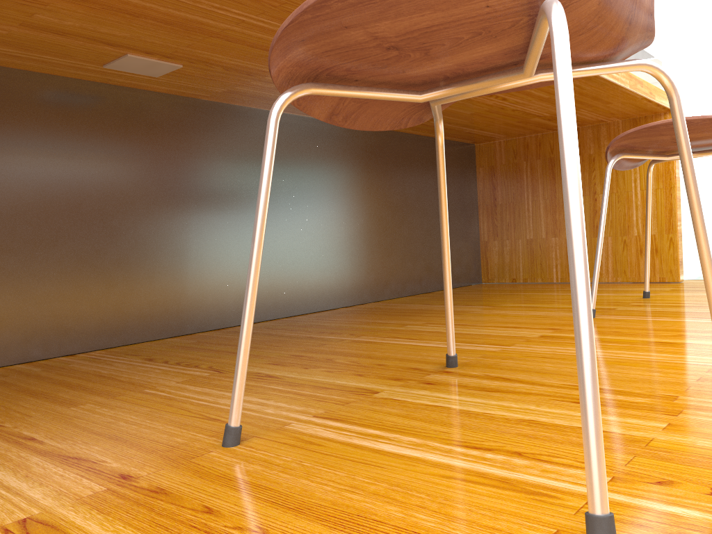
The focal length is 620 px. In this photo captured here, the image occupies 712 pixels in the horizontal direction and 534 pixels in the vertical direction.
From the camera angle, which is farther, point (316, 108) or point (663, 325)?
point (663, 325)

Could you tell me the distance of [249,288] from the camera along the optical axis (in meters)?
0.60

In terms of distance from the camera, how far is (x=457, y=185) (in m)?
2.36

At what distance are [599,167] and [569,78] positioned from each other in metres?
1.89

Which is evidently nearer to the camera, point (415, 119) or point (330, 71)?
point (330, 71)

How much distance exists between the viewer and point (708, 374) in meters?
0.78

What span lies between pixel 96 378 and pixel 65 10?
1.84 ft

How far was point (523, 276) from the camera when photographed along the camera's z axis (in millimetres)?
2365

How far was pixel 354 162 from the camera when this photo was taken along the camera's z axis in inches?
74.9

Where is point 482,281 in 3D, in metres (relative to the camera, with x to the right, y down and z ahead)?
(0.51, 0.06, 2.48)

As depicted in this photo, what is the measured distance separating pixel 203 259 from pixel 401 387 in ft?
2.68

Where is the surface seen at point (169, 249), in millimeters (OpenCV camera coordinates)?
(-427, -39, 1409)

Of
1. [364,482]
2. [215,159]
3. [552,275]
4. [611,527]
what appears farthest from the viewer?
[552,275]

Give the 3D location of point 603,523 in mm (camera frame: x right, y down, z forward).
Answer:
(146, 152, 365)

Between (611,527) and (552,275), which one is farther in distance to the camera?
(552,275)

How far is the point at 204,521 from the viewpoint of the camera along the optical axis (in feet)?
1.44

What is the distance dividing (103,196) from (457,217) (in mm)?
1403

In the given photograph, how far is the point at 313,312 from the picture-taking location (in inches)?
69.7

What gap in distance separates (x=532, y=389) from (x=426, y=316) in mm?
769

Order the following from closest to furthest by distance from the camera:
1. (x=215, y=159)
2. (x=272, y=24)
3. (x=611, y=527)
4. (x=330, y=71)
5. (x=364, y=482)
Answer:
1. (x=611, y=527)
2. (x=364, y=482)
3. (x=330, y=71)
4. (x=272, y=24)
5. (x=215, y=159)

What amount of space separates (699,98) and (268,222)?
150cm

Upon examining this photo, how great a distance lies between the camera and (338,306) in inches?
72.3

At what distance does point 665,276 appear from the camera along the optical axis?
2.04m
